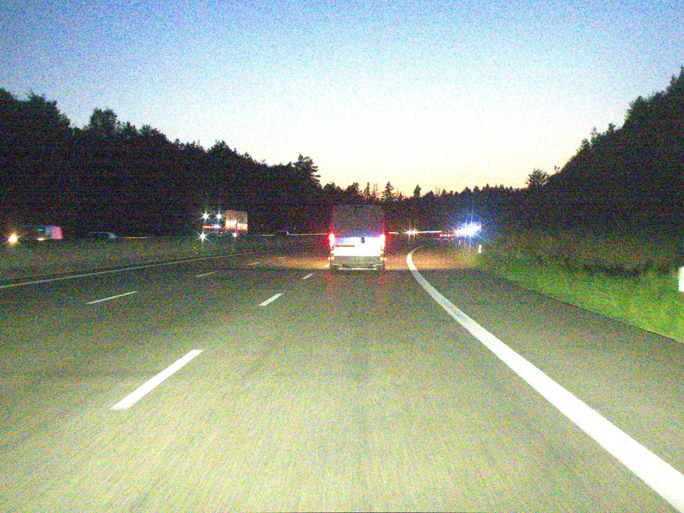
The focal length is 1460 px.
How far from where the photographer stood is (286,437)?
10943 mm

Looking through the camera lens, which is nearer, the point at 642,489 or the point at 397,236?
the point at 642,489

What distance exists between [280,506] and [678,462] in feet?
10.3

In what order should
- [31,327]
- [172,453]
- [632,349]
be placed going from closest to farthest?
[172,453] < [632,349] < [31,327]

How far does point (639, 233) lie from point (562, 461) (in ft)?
143

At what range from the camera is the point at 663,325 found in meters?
23.4

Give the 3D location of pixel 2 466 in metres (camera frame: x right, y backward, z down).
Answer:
(-2.19, -9.48, 1.35)

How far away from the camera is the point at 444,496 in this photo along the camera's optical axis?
857cm

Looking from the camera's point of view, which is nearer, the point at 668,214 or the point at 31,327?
the point at 31,327

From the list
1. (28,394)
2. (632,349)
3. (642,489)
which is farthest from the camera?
(632,349)

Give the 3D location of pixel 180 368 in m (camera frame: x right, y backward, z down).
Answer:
(-1.78, -16.24, 1.23)

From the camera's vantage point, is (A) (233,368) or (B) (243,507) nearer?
(B) (243,507)

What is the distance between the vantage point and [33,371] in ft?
51.6

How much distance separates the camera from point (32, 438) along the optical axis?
35.5 feet

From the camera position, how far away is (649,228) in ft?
169

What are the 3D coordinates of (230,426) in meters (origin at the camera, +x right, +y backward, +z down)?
(-0.88, -11.57, 1.33)

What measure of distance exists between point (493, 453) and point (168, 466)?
233 cm

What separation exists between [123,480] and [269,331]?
13371 millimetres

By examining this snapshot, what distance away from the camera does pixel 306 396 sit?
13.7 metres

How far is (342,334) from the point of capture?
21.8m

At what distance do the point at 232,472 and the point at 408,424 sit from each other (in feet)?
8.95

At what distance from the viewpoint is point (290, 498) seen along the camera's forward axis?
27.7ft

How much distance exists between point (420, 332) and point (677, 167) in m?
45.5
